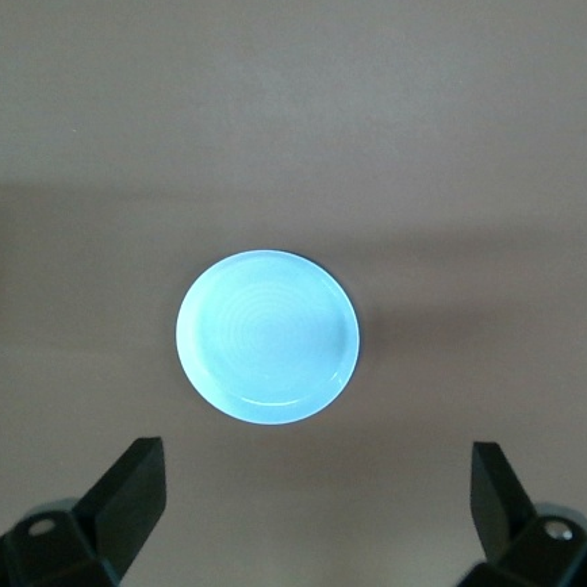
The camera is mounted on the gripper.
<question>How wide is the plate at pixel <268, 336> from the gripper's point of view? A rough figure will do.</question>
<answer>About 188 mm.</answer>
